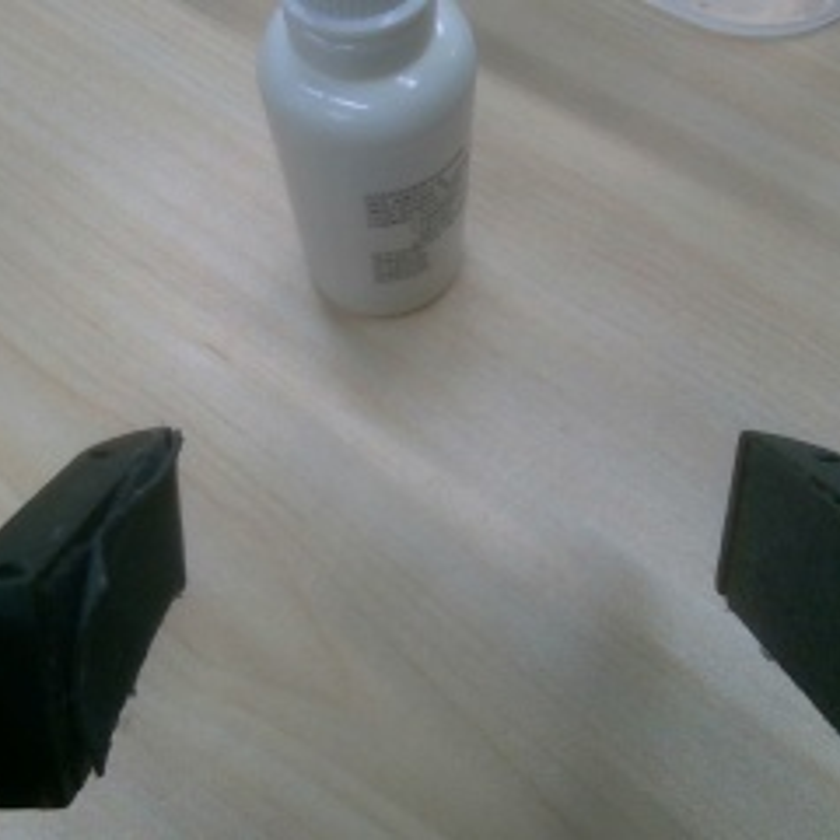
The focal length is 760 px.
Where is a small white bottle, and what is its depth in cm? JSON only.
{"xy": [369, 61], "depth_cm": 9.4}
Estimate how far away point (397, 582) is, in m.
0.128
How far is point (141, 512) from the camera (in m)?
0.081
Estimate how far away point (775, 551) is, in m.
0.086
